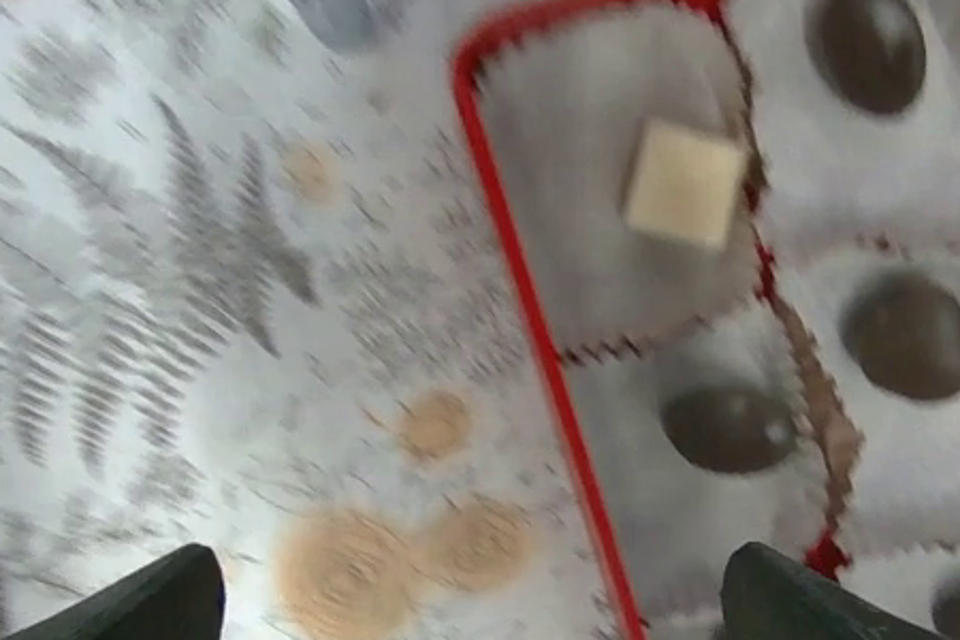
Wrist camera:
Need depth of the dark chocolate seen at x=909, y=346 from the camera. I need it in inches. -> 10.0
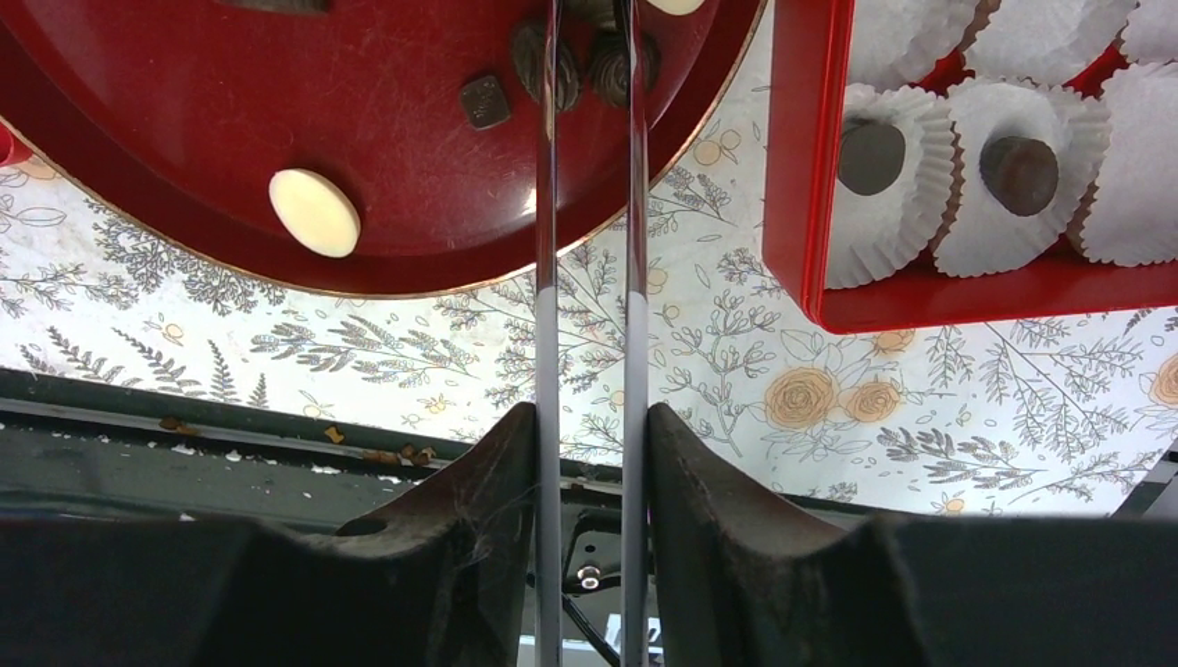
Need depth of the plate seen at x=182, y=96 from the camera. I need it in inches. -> 9.2
